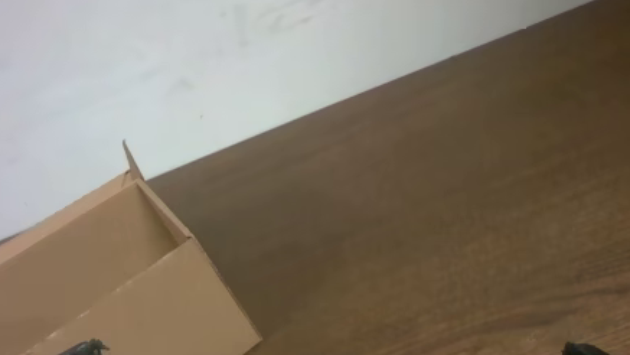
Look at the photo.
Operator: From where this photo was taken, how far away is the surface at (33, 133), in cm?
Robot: about 59.6 cm
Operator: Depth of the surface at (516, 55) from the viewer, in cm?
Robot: about 56.5 cm
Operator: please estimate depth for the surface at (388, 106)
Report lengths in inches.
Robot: about 22.6 in
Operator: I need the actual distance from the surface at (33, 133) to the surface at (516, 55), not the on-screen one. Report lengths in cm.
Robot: about 60.3 cm
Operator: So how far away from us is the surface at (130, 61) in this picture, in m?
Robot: about 0.571 m
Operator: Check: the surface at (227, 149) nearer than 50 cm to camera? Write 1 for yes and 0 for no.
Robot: 0
